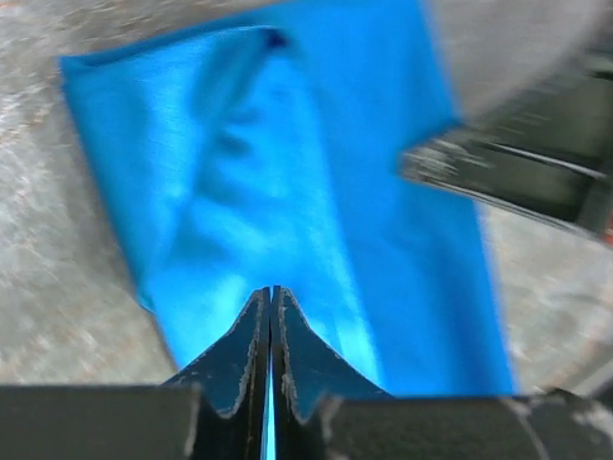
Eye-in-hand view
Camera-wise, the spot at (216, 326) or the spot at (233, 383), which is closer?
the spot at (233, 383)
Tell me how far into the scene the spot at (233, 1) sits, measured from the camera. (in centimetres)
19.1 centimetres
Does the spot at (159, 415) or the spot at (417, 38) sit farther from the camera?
the spot at (417, 38)
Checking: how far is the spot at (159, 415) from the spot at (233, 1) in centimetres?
18.9 centimetres
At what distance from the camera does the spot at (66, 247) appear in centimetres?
17.5 centimetres
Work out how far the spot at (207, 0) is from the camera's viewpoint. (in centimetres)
18.6 centimetres
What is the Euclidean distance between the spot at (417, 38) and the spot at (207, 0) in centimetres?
9.6 centimetres
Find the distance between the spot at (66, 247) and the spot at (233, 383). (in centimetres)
12.3 centimetres
